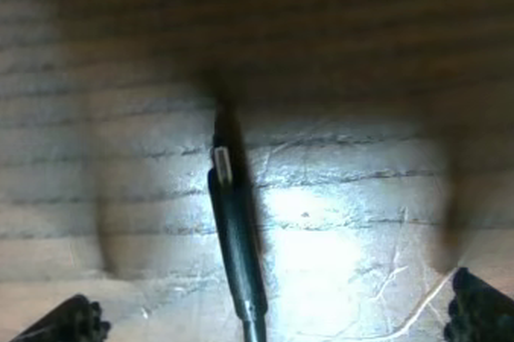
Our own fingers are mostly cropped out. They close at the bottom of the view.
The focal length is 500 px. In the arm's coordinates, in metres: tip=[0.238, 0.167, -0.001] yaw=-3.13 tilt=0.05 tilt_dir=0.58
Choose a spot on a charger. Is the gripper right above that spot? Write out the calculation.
Charger: at (236, 243)
Going straight down, the gripper lands at: (259, 299)
Gap right in the picture ≈ -0.005 m
Gap up in the picture ≈ 0.015 m
Picture right, in the arm's axes = (cos(yaw), sin(yaw)) = (cos(-3.13), sin(-3.13)) = (-1.000, -0.012)
Picture up, in the arm's axes = (-sin(yaw), cos(yaw)) = (0.012, -1.000)
Move = gap right * picture right + gap up * picture up = -0.005 * (-1.000, -0.012) + 0.015 * (0.012, -1.000) = (0.005, -0.015) m
New position = tip + move = (0.238, 0.167) + (0.005, -0.015) = (0.243, 0.152) m
Distance to move = sqrt(0.005^2 + (-0.015)^2) = 0.016 m
Lined up (within 0.02 m)? 0.016 < 0.02, so yes
